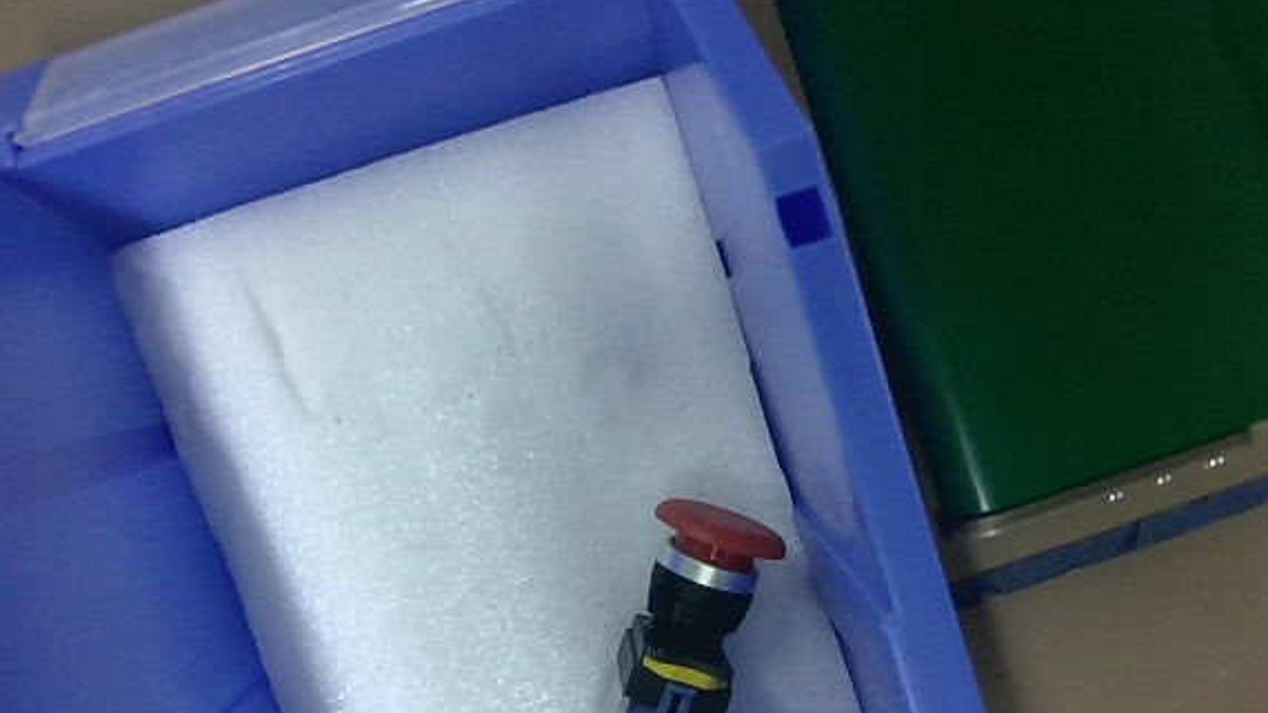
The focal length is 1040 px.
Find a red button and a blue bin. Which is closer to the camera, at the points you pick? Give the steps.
Red button: pixel (720, 538), depth ≈ 28.1 cm
Blue bin: pixel (103, 709), depth ≈ 25.3 cm
Comparison: 25.3 < 28.1
Closer: blue bin
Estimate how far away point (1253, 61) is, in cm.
27.1
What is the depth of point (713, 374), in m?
0.314
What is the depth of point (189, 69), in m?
0.261
